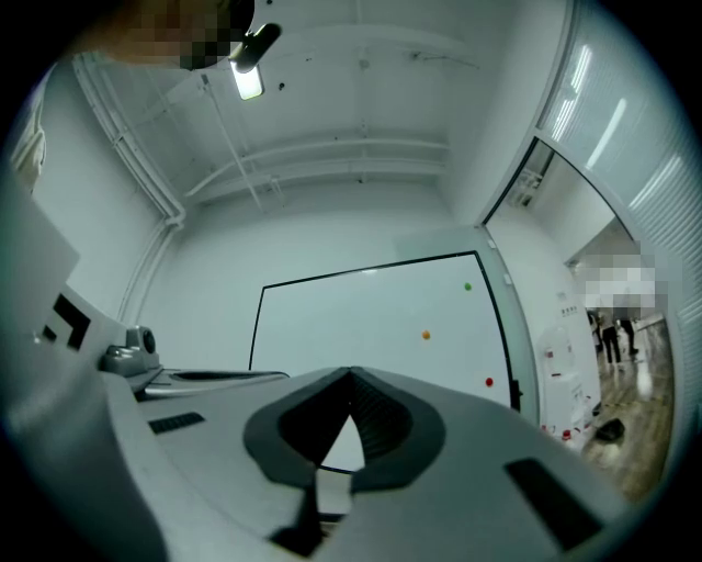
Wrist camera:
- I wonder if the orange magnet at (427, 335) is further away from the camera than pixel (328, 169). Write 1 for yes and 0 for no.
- 0
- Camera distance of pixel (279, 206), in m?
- Pixel (279, 206) sits about 1.986 m away.
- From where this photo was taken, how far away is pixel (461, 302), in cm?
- Maybe 60.0 cm.
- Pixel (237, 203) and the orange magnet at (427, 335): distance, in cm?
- The distance is about 293.0 cm.
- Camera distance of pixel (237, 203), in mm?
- 2125 mm from the camera.
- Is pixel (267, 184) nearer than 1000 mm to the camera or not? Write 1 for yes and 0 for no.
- 0
